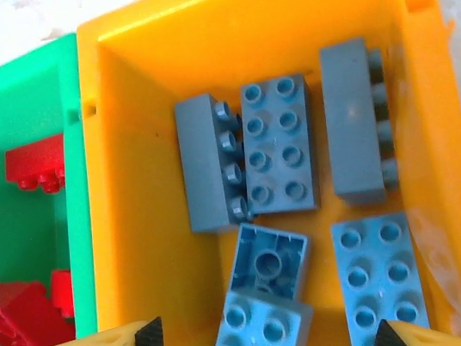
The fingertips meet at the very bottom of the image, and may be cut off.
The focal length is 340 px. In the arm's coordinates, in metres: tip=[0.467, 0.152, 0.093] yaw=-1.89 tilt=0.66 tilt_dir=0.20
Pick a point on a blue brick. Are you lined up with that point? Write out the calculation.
Blue brick: at (373, 247)
Going straight down, the gripper lands at: (304, 313)
Gap right in the picture ~ 0.025 m
Gap up in the picture ~ 0.025 m
Picture right, in the arm's axes = (cos(yaw), sin(yaw)) = (cos(-1.89), sin(-1.89)) = (-0.314, -0.949)
Picture up, in the arm's axes = (-sin(yaw), cos(yaw)) = (0.949, -0.314)
Move = gap right * picture right + gap up * picture up = 0.025 * (-0.314, -0.949) + 0.025 * (0.949, -0.314) = (0.016, -0.032) m
New position = tip + move = (0.467, 0.152) + (0.016, -0.032) = (0.483, 0.120) m
Distance to move = sqrt(0.016**2 + (-0.032)**2) = 0.036 m
Lined up (within 0.02 m)? 0.036 >= 0.02, so no
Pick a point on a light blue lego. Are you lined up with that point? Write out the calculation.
Light blue lego: at (270, 262)
Going straight down, the gripper lands at: (304, 313)
Gap right in the picture ~ -0.020 m
Gap up in the picture ~ 0.019 m
Picture right, in the arm's axes = (cos(yaw), sin(yaw)) = (cos(-1.89), sin(-1.89)) = (-0.314, -0.949)
Picture up, in the arm's axes = (-sin(yaw), cos(yaw)) = (0.949, -0.314)
Move = gap right * picture right + gap up * picture up = -0.020 * (-0.314, -0.949) + 0.019 * (0.949, -0.314) = (0.024, 0.013) m
New position = tip + move = (0.467, 0.152) + (0.024, 0.013) = (0.491, 0.165) m
Distance to move = sqrt(0.024**2 + 0.013**2) = 0.027 m
Lined up (within 0.02 m)? 0.027 >= 0.02, so no
